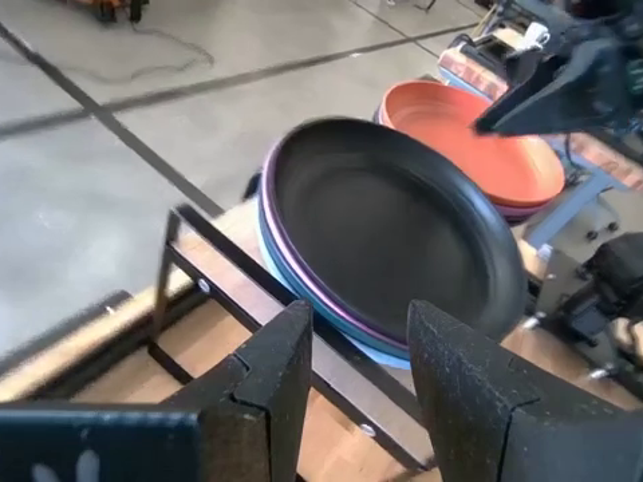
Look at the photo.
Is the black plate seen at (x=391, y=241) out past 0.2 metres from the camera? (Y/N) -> Y
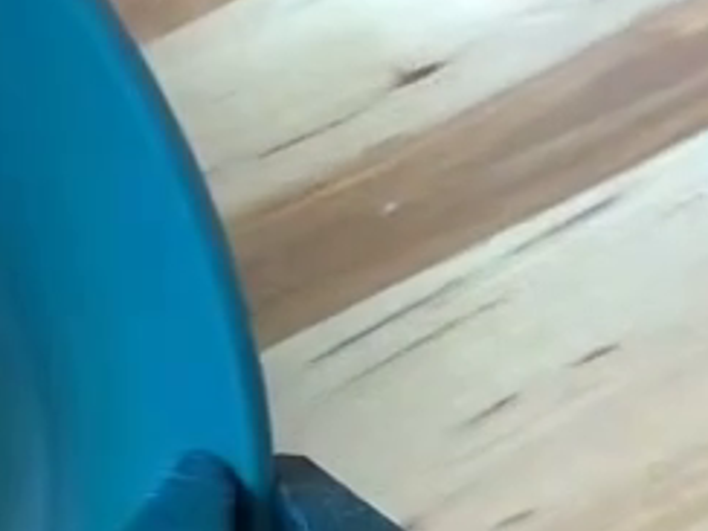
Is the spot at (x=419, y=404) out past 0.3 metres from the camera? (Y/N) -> N
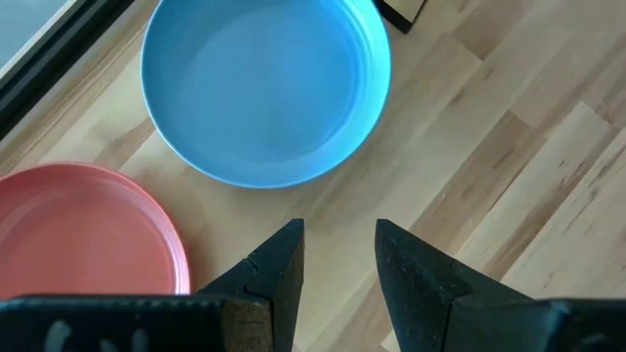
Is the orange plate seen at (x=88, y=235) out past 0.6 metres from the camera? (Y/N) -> N
